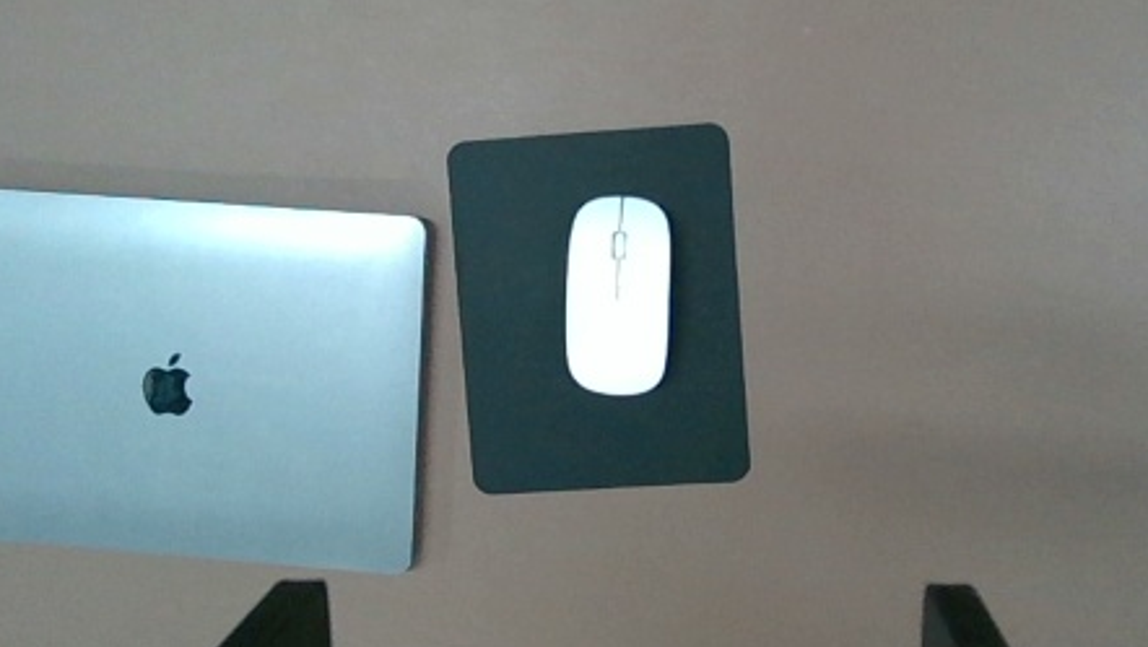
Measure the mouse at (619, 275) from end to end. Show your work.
Real span ~ 11.4 cm
Edges: (619, 196), (619, 396)
Span in pixels = 396 - 196 = 200 px
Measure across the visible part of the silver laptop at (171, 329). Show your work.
Real span ~ 20.8 cm
Edges: (157, 551), (180, 204)
Span in pixels = sqrt((180 - 157)**2 + (551 - 204)**2) = 348 px
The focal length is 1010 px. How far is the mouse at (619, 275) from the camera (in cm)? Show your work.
Distance from the camera = focal length * real span / span in pixels = 1010 * 11.4 / 200 = 57.6 cm
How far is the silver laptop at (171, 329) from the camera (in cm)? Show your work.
Distance from the camera = focal length * real span / span in pixels = 1010 * 20.8 / 348 = 60.4 cm
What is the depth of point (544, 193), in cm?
58.4
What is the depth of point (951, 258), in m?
0.58
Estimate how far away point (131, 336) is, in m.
0.59
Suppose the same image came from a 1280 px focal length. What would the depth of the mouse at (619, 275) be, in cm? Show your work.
Distance from the camera = focal length * real span / span in pixels = 1280 * 11.4 / 200 = 73.0 cm
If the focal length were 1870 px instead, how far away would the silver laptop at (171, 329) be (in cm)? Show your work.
Distance from the camera = focal length * real span / span in pixels = 1870 * 20.8 / 348 = 111.8 cm
